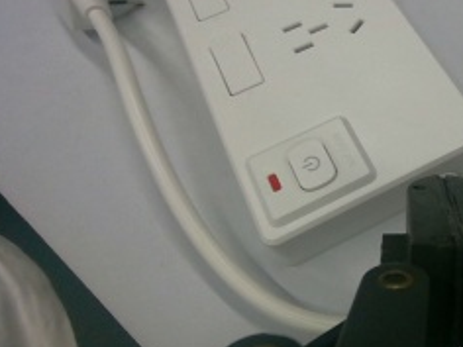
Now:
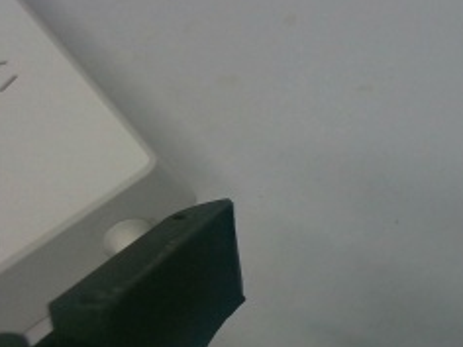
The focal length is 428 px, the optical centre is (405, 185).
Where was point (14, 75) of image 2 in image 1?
[361, 20]
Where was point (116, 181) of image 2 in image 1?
[459, 142]
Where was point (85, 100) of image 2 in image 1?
[423, 59]
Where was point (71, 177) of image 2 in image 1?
[422, 128]
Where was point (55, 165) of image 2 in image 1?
[407, 114]
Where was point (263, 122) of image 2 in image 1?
out of view
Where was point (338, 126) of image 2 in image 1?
out of view
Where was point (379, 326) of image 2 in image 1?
out of view
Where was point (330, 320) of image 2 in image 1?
out of view
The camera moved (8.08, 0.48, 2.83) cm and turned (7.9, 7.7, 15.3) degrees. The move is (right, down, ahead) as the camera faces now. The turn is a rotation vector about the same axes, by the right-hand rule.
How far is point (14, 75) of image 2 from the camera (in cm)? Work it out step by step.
In image 1: (361, 20)
Lens distortion: small
Corrected for the turn = (361, 20) rotated by (-7.9, -7.7, -15.3) degrees = (271, 105)
Shift in x = 271 − 14 = 257 px
Pixels from centre = 271 − 405 = -134 px
Depth = (focal length × move right − pixels from centre × move ahead) / shift = (428 × 8.08 − (-134) × 2.83) / 257 = (3458.24 − (-379.22)) / 257 = 3837.46 / 257 = 14.9 cm
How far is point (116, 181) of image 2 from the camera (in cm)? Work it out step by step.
In image 1: (459, 142)
Lens distortion: small
Corrected for the turn = (459, 142) rotated by (-7.9, -7.7, -15.3) degrees = (396, 196)
Shift in x = 396 − 116 = 280 px
Pixels from centre = 396 − 405 = -9 px
Depth = (focal length × move right − pixels from centre × move ahead) / shift = (428 × 8.08 − (-9) × 2.83) / 280 = (3458.24 − (-25.47)) / 280 = 3483.71 / 280 = 12.4 cm
